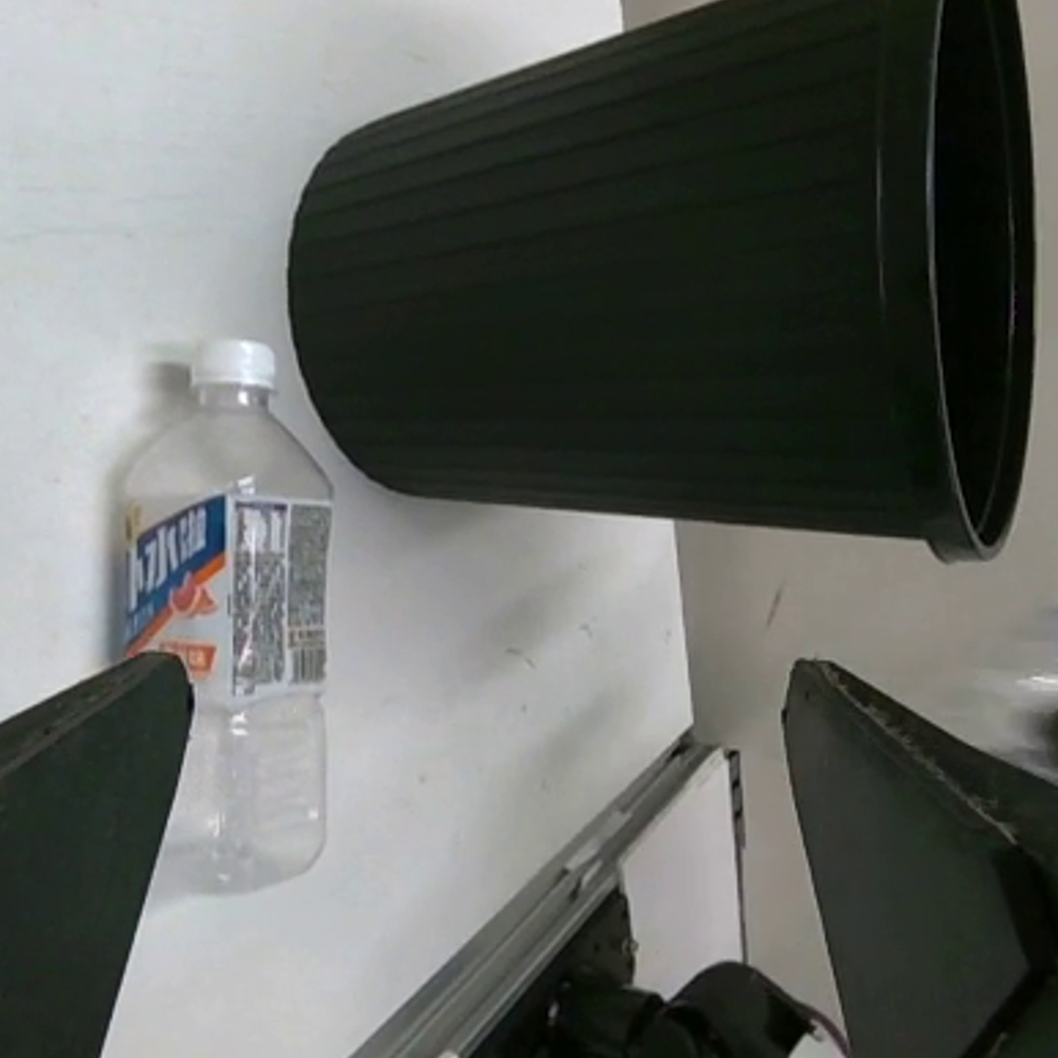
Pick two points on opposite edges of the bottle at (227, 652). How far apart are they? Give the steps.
Real span: about 19.3 cm
Opposite edges: (227, 341), (227, 889)
Apparent span = 889 - 341 = 548 px
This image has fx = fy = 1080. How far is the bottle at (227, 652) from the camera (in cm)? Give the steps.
Distance from the camera = focal length * real span / apparent span = 1080 * 19.3 / 548 = 38.0 cm
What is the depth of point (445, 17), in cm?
55.5
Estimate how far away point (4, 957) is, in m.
0.10
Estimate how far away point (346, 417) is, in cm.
47.8
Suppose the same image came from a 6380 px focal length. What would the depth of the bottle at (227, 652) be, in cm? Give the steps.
Distance from the camera = focal length * real span / apparent span = 6380 * 19.3 / 548 = 224.7 cm
